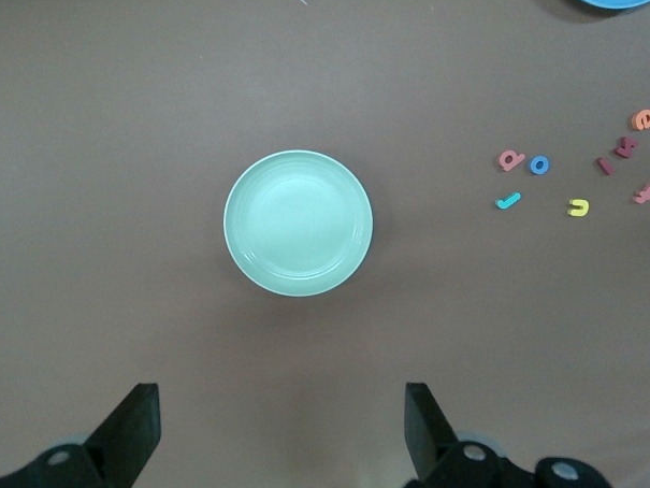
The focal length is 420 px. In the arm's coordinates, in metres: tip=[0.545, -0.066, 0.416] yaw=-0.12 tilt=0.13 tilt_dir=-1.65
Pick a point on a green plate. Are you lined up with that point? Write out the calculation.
Green plate: at (298, 221)
Where the gripper would land: (300, 213)
Gap right in the image ≈ -0.003 m
Gap up in the image ≈ -0.012 m
Image right, in the arm's axes = (cos(yaw), sin(yaw)) = (cos(-0.12), sin(-0.12)) = (0.993, -0.120)
Image up, in the arm's axes = (-sin(yaw), cos(yaw)) = (0.120, 0.993)
Move = gap right · image right + gap up · image up = -0.003 · (0.993, -0.120) + (-0.012) · (0.120, 0.993) = (-0.004, -0.012) m
Goal = tip + move = (0.545, -0.066) + (-0.004, -0.012) = (0.541, -0.078) m
Distance to move = √((-0.004)² + (-0.012)²) = 0.013 m
Lined up (within 0.02 m)? 0.013 < 0.02, so yes
